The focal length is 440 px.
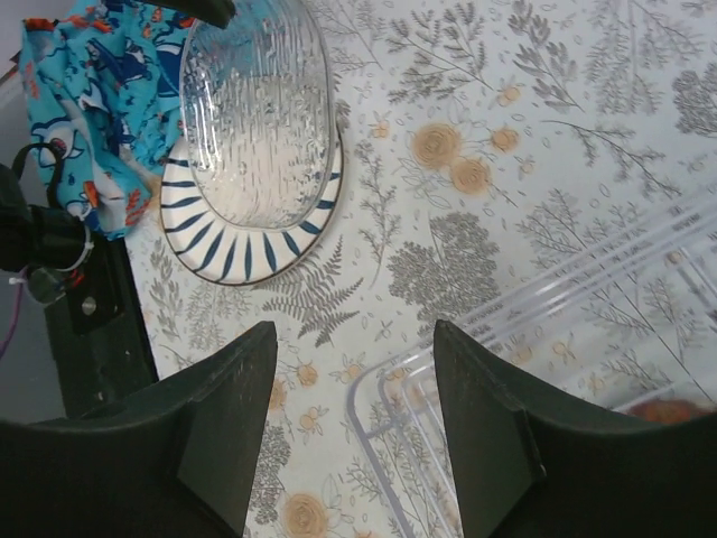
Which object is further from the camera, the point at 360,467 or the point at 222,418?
the point at 360,467

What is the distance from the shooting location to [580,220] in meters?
0.318

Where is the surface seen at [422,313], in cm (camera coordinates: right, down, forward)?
(5.1, 3.1, 34.9)

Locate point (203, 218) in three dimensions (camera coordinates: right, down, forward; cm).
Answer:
(-15.3, -5.5, 43.3)

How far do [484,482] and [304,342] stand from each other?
0.993 ft

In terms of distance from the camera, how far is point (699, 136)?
298 mm

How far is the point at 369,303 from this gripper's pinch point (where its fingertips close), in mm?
218

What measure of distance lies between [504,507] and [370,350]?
284mm

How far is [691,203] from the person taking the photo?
0.965 ft

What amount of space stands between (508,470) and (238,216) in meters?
0.251

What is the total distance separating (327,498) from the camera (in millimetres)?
355

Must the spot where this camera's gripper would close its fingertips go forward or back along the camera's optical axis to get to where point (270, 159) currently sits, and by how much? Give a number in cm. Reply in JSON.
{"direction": "forward", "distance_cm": 10.9}

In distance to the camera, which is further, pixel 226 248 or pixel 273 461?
pixel 226 248

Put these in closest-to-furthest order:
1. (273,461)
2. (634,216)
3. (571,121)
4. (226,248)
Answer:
(634,216) → (571,121) → (273,461) → (226,248)

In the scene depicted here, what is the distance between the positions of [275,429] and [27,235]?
0.297 metres

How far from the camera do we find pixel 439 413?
333mm

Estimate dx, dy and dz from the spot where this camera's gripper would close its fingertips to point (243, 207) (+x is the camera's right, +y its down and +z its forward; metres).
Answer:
(-0.073, -0.062, 0.134)

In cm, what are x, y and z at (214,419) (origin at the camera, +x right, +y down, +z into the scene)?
(-2.8, 2.9, 8.6)

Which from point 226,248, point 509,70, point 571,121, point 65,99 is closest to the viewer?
point 571,121

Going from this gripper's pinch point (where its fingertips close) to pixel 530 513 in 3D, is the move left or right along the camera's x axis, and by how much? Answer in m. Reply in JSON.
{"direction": "right", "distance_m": 0.028}

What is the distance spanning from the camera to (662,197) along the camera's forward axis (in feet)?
0.987

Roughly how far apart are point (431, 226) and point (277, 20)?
184 millimetres

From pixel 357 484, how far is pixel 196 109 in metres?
0.306

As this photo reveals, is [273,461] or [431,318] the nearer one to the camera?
[431,318]

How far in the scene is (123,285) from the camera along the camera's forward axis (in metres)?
0.470

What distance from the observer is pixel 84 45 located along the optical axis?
453 mm

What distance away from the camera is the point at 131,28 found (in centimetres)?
44.0
